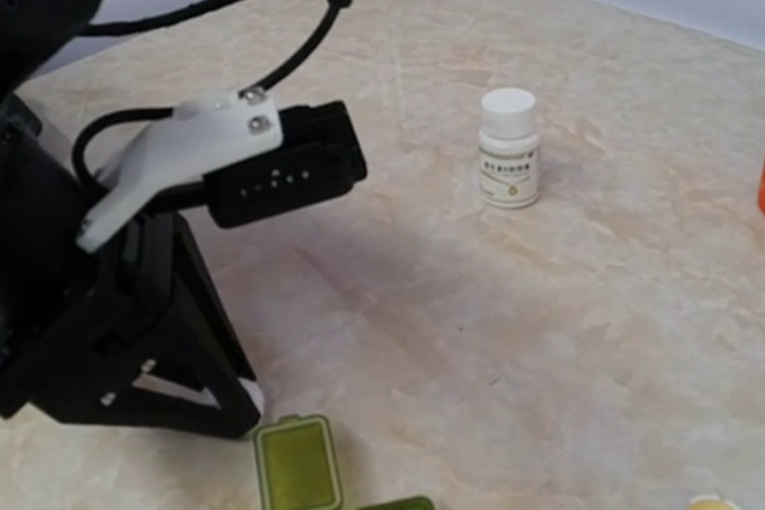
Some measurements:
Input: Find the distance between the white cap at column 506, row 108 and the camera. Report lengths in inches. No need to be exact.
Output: approximately 16 in
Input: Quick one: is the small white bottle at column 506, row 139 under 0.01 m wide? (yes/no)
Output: no
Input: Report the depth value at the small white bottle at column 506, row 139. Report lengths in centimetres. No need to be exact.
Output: approximately 41 cm
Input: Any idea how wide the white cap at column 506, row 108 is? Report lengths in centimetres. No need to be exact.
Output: approximately 3 cm
